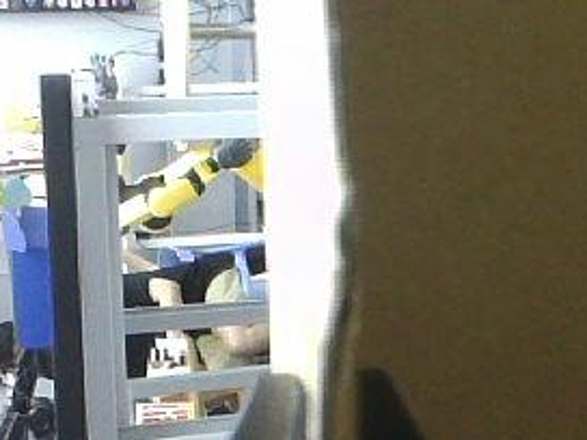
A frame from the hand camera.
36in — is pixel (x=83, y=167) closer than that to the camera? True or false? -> false
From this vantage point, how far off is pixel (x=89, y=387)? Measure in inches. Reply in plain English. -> The camera is separated from pixel (x=89, y=387) by 73.2in.
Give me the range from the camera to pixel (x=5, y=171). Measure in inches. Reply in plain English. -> Pixel (x=5, y=171) has a depth from the camera of 93.0in.
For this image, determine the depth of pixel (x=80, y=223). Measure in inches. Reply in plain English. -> Measured from the camera, pixel (x=80, y=223) is 70.5in away.
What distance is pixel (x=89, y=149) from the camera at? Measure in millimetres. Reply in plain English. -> In camera coordinates, pixel (x=89, y=149) has a depth of 1777mm.
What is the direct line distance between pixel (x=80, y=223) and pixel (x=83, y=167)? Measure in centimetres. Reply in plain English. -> Pixel (x=83, y=167) lies at a distance from pixel (x=80, y=223) of about 9.4cm.
